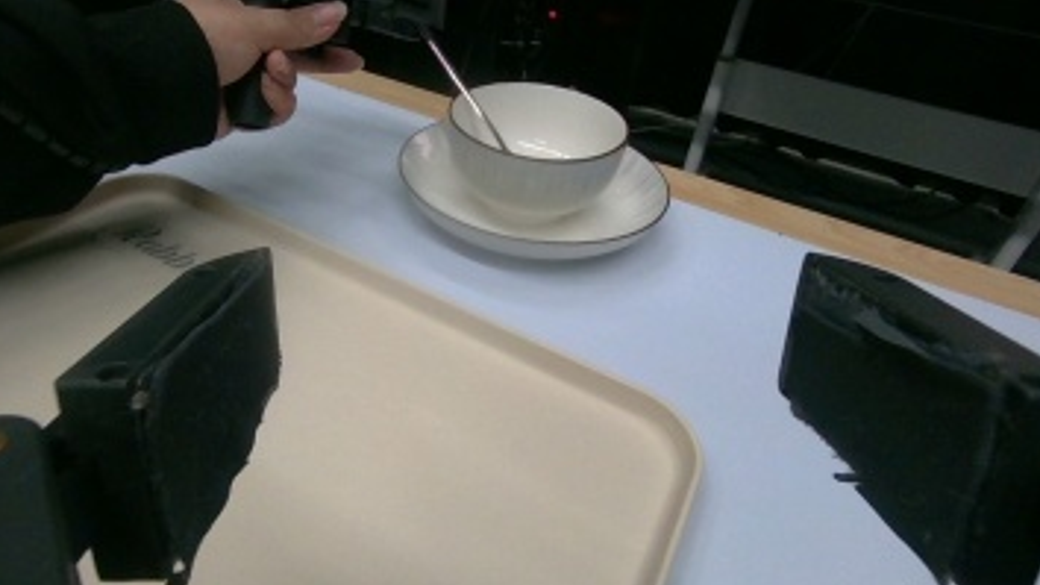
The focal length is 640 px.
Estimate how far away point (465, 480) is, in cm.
26.1
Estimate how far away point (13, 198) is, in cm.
29.2
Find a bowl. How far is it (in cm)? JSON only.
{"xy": [542, 180], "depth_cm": 36.3}
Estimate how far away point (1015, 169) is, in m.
1.443
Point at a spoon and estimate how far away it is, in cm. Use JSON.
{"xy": [427, 33], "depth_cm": 41.1}
